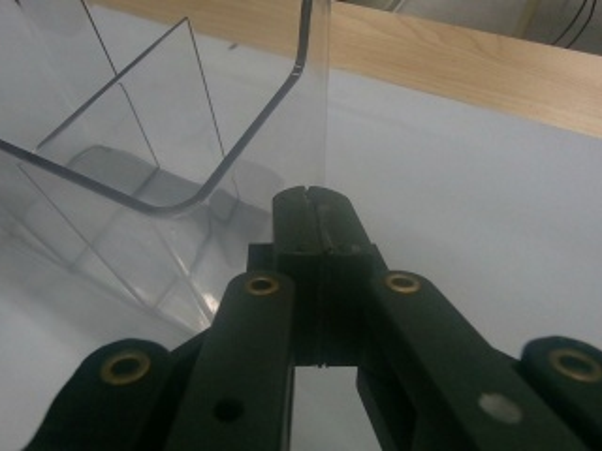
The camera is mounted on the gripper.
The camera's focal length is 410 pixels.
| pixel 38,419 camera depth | 12.6 cm. |
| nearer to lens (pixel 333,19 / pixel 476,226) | Pixel 476,226. |
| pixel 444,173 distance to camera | 17.9 cm. |
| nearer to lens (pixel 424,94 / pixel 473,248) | Pixel 473,248. |
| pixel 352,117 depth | 20.1 cm. |
